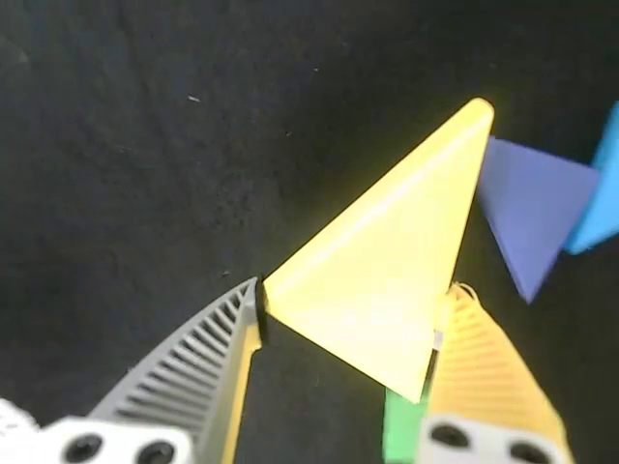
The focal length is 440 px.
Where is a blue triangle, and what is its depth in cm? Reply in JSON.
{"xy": [536, 192], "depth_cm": 13.4}
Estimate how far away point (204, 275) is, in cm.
15.8
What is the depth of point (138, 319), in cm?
16.5
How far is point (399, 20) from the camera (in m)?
0.125
